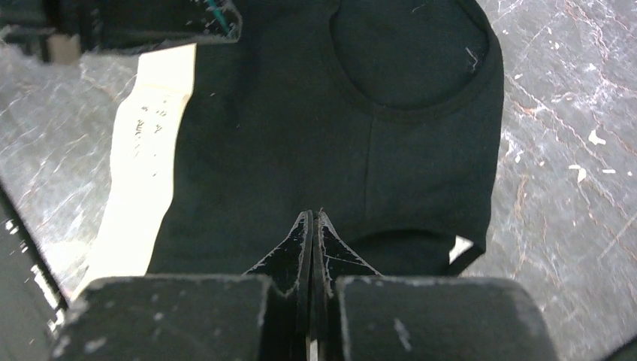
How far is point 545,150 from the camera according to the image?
0.681ft

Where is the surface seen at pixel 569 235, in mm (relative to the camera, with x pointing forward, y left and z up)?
(207, -162, -34)

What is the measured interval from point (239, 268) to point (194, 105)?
0.106 meters

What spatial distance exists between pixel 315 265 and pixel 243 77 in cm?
15.6

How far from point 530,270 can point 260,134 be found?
0.636 feet

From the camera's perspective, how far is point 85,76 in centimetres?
21.1

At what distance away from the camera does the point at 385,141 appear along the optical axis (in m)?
0.205

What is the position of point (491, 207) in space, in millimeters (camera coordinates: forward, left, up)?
(207, -112, -17)

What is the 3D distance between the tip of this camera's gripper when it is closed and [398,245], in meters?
0.075

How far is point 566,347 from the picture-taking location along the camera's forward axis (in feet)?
0.675

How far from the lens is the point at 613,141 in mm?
207

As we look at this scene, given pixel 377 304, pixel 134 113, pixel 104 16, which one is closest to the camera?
pixel 377 304

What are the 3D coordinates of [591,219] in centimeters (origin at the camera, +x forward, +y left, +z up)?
(20.7, -17.6, -2.5)

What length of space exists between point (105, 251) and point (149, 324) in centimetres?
21.6

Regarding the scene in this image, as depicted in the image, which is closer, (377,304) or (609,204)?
(377,304)

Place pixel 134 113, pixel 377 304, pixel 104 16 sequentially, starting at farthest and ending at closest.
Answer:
pixel 134 113 > pixel 104 16 > pixel 377 304

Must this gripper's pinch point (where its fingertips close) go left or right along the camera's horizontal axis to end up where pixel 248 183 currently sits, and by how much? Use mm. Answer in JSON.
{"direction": "left", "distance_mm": 42}

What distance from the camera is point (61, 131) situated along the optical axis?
0.690 feet

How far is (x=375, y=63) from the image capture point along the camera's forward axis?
20.8 cm

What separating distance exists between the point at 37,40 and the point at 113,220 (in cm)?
13.8

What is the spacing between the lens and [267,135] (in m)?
0.208

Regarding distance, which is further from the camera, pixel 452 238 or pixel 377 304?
pixel 452 238

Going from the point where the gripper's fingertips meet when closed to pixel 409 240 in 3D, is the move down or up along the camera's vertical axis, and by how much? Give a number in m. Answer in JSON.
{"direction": "down", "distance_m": 0.019}

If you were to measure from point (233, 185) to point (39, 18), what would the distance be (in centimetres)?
12.6

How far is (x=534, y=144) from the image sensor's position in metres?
0.208

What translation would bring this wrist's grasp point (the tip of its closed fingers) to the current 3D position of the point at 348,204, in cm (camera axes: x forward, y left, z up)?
(5.9, -2.2, 0.2)
